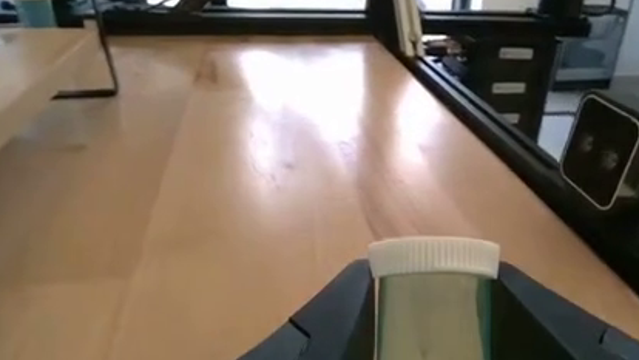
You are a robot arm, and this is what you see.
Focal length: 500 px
I'd like the distance from the camera to the spot at pixel [616, 76]. -> 3612 millimeters
I'd like the distance from the camera to the spot at pixel [420, 275]. -> 89 millimeters
I'd like the distance from the camera to the spot at pixel [47, 263]. -> 204 millimeters
I'd like the distance from the camera to the spot at pixel [162, 85]. -> 412 millimeters
I'd like the distance from the camera to the spot at pixel [256, 27]. -> 583 millimeters
I'd like the distance from the camera to the spot at pixel [403, 144]. -> 308 millimeters
Camera distance of the spot at pixel [34, 220]? -> 234 millimeters
